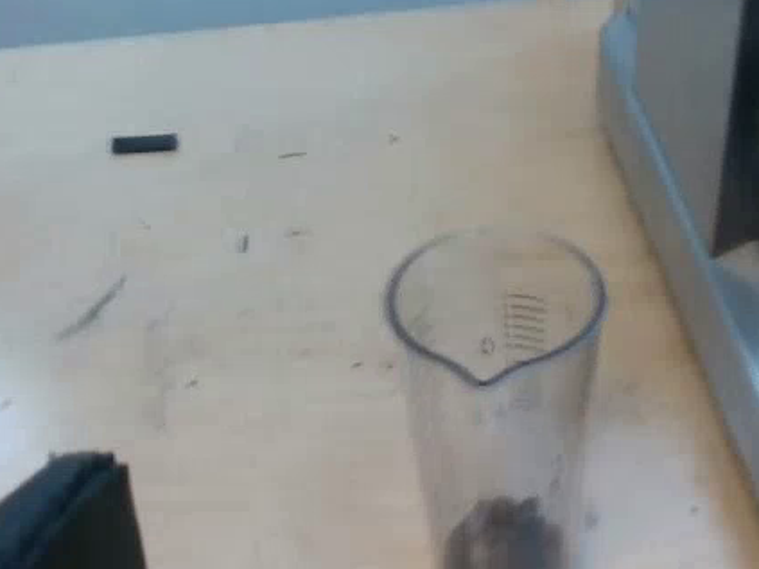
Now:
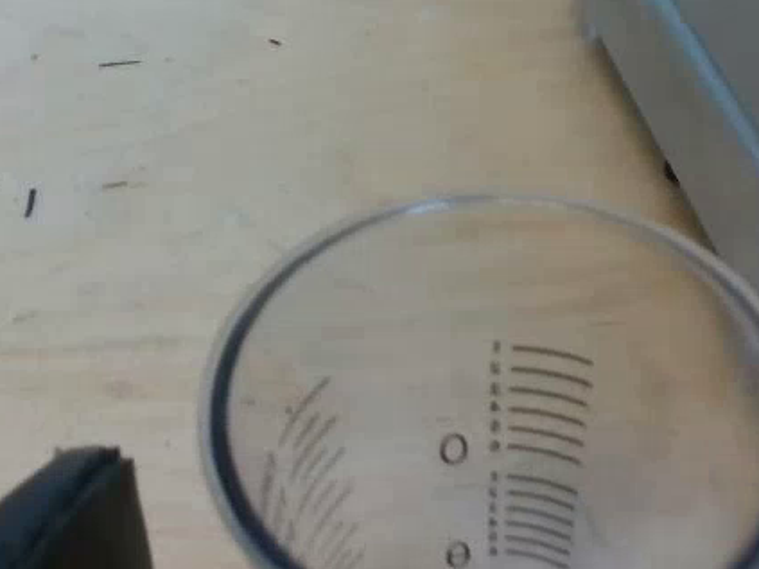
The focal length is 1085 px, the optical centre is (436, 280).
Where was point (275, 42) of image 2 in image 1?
[393, 137]
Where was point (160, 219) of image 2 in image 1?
[322, 255]
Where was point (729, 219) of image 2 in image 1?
[670, 253]
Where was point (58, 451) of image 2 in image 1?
[271, 385]
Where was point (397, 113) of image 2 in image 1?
[474, 186]
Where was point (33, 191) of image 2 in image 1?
[246, 236]
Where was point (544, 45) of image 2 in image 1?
[576, 139]
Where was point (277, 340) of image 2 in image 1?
[405, 287]
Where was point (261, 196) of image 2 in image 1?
[385, 240]
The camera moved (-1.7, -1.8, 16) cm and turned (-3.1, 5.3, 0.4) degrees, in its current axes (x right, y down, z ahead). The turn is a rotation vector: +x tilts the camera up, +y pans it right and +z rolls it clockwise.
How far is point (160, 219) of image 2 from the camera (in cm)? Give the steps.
Match in image 1: (322, 255)
Lens distortion: small
Corrected for the turn = (322, 255) rotated by (3.1, -5.3, -0.4) degrees = (218, 196)
Parallax in x = 218 - 160 = 58 px
Pixels from centre = 218 - 436 = -218 px
Depth = (focal length * move right - pixels from centre * move ahead) / parallax = (1085 * (-1.7) - (-218) * 16) / 58 = (-1844.5 - (-3488)) / 58 = 1643.5 / 58 = 28.3 cm
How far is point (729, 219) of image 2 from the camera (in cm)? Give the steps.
Match in image 1: (670, 253)
Lens distortion: small
Corrected for the turn = (670, 253) rotated by (3.1, -5.3, -0.4) degrees = (567, 194)
Parallax in x = 567 - 729 = -162 px
Pixels from centre = 567 - 436 = 131 px
Depth = (focal length * move right - pixels from centre * move ahead) / parallax = (1085 * (-1.7) - 131 * 16) / (-162) = (-1844.5 - 2096) / (-162) = -3940.5 / (-162) = 24.3 cm
